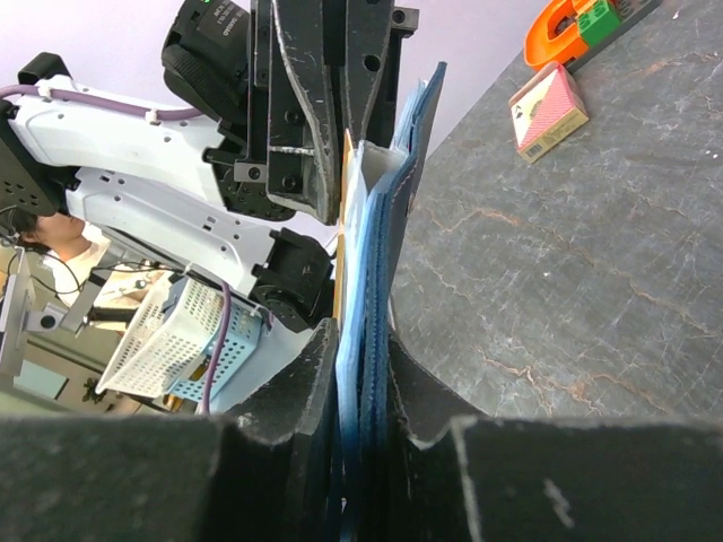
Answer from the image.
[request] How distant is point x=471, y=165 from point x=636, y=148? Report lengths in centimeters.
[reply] 22.8 centimetres
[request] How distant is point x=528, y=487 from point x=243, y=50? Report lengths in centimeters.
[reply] 30.3 centimetres
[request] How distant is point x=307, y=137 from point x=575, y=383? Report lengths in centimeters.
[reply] 22.3 centimetres
